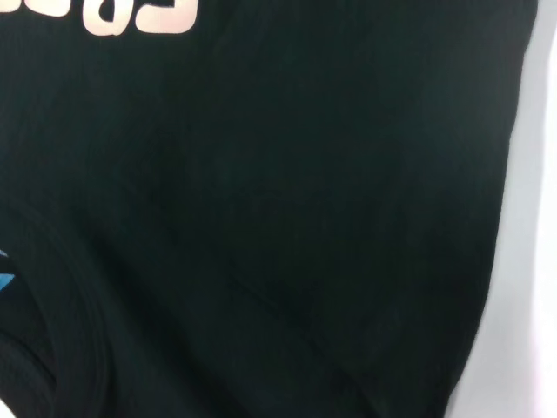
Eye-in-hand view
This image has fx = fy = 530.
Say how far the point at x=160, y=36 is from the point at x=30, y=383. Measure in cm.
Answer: about 18.0 cm
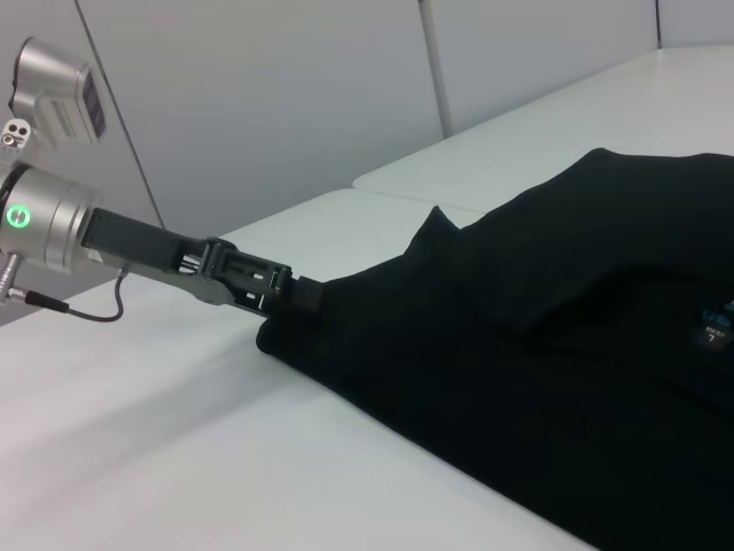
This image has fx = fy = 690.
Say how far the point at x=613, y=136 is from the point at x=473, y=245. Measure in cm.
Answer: about 29.6 cm
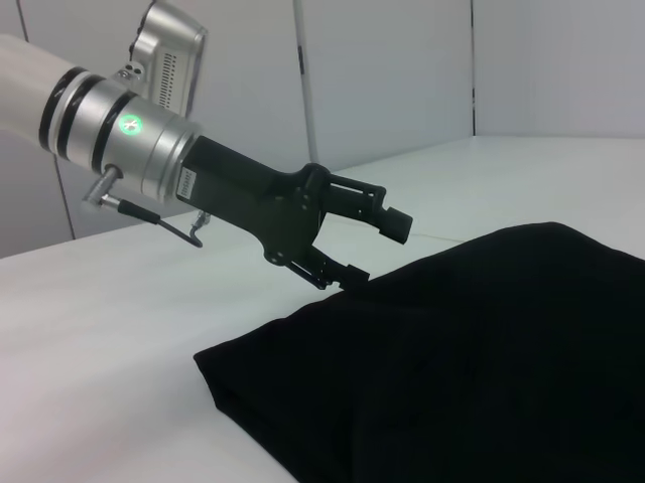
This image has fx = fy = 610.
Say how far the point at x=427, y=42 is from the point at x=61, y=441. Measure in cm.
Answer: about 100.2 cm
